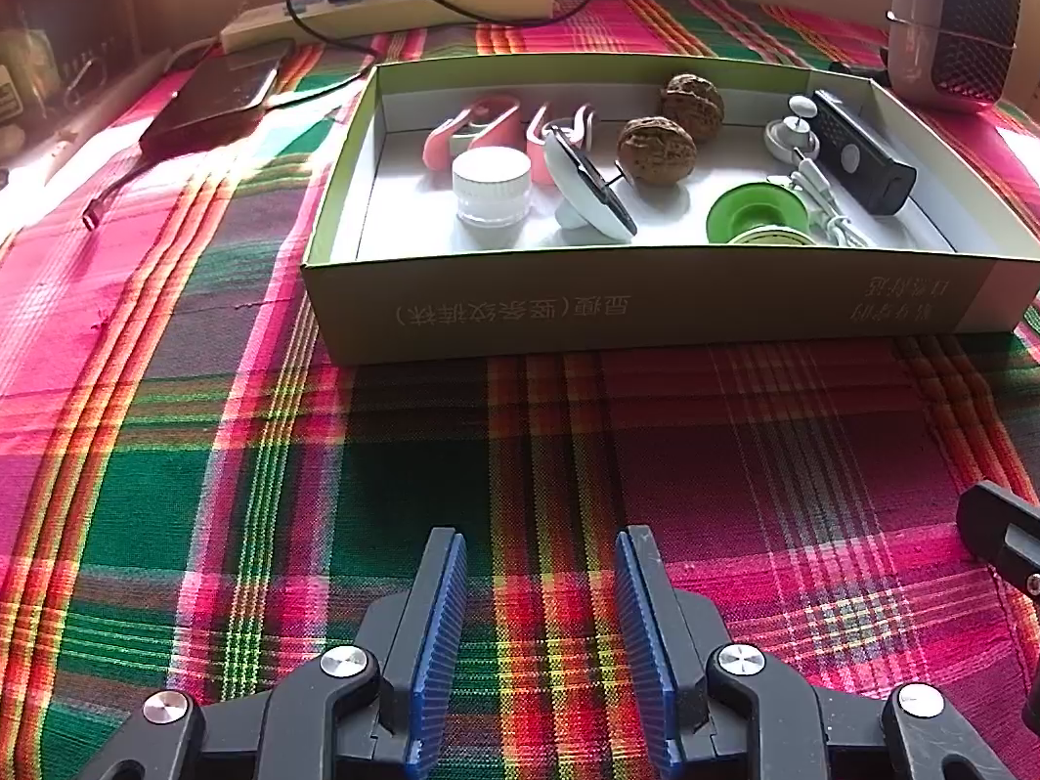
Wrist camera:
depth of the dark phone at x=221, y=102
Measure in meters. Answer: The depth is 0.271 meters.
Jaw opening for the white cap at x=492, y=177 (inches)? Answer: I'd put it at 1.0 inches.
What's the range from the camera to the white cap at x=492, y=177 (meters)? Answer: 0.188 meters from the camera.
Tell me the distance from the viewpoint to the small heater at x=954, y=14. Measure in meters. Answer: Maybe 0.257 meters.
